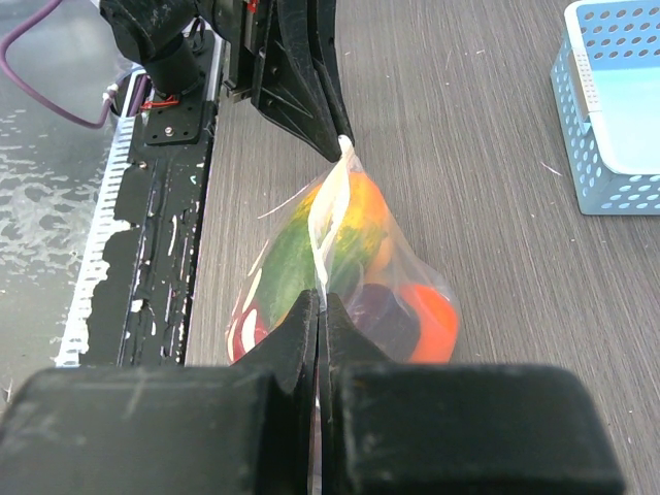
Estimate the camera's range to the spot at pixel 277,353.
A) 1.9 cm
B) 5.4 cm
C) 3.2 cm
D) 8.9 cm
D
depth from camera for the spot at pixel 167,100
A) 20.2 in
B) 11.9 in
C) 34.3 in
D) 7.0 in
A
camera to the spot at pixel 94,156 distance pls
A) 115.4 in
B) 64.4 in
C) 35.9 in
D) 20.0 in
D
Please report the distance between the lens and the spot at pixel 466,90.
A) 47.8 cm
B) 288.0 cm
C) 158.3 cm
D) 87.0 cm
A
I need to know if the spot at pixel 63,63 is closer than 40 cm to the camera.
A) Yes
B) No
B
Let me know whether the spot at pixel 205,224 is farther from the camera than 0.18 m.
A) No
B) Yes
B
